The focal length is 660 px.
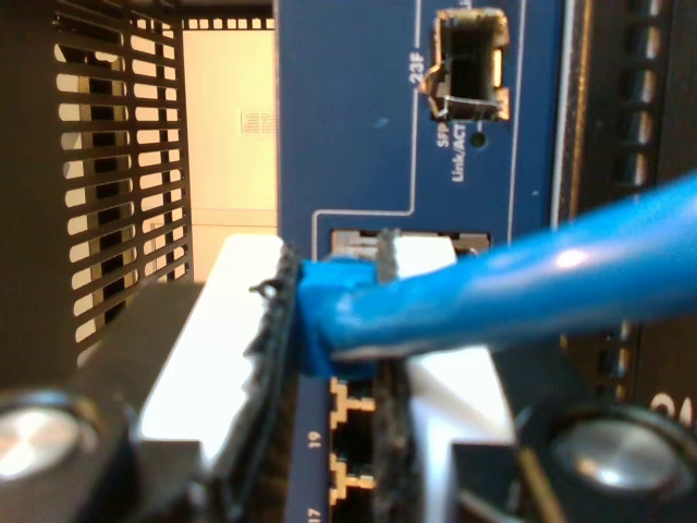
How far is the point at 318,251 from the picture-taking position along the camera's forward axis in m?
0.108

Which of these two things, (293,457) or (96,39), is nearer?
(293,457)

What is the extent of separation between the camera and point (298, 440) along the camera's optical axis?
0.379 ft

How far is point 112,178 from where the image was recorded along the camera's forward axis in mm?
377

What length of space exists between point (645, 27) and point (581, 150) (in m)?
0.018

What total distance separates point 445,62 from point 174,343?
2.25 inches

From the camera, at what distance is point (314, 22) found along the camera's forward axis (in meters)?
0.101

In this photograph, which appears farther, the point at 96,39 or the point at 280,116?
the point at 96,39

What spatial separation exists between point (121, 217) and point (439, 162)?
12.75 inches

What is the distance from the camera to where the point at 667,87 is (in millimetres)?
89

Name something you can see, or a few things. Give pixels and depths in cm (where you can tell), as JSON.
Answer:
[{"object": "port", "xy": [354, 245], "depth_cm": 10.8}, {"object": "cable", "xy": [546, 278]}]

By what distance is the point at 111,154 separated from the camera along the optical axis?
0.376 m

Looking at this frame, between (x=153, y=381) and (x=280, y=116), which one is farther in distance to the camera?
(x=280, y=116)

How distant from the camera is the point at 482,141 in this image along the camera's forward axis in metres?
0.102

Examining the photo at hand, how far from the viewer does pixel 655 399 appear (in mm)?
98

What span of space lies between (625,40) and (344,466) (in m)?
0.080

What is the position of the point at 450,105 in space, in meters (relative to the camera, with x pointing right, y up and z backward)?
(0.014, 0.023, -0.101)

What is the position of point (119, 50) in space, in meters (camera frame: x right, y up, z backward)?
(-0.136, 0.119, -0.382)
